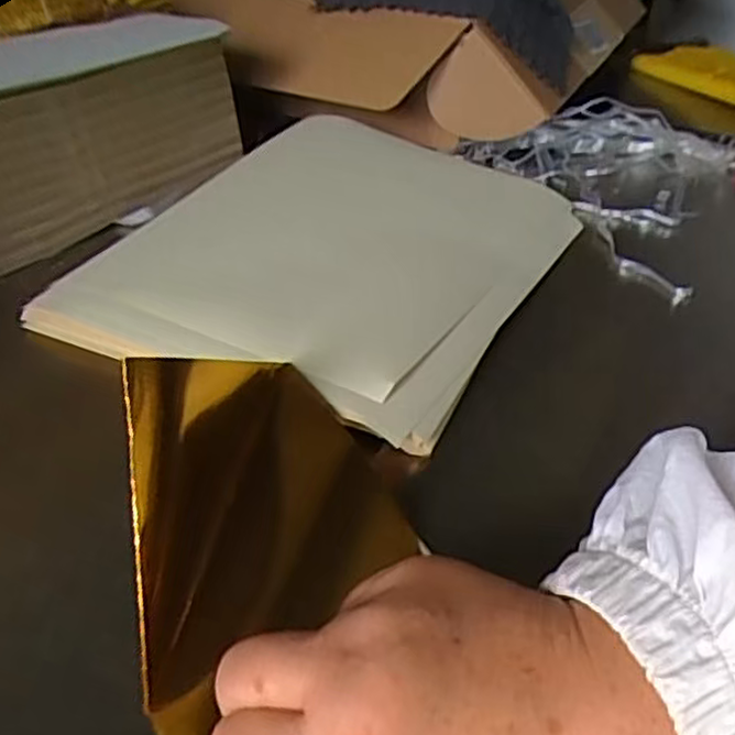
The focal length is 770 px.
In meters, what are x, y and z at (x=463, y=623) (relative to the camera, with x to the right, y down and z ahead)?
(0.024, 0.065, 0.194)

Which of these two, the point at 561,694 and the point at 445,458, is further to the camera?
the point at 445,458

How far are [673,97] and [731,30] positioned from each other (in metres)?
0.72

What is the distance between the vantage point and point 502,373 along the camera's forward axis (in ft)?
1.22

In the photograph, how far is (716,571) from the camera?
0.19 meters

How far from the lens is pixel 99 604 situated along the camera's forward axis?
26.1 cm

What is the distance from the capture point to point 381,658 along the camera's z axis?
0.18m

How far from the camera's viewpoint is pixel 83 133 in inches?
17.17

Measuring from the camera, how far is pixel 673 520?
208 mm

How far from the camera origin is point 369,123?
523 mm

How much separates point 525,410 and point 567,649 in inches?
6.98

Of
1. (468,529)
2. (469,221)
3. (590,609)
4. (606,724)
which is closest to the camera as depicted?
(606,724)

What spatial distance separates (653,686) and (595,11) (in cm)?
58.5

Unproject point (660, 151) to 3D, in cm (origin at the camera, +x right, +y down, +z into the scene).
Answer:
(20.7, -15.3, 54.1)

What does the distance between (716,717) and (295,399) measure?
188mm

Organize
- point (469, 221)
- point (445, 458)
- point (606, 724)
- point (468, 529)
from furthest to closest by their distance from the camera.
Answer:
point (469, 221)
point (445, 458)
point (468, 529)
point (606, 724)

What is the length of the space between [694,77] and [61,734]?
65.3cm

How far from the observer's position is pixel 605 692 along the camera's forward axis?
18.1cm

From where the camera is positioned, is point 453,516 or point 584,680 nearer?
point 584,680

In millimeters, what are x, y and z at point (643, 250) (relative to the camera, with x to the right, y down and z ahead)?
(176, -75, 490)

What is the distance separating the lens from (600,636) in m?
0.19

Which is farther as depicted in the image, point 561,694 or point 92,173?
point 92,173

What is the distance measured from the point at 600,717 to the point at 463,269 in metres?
0.27
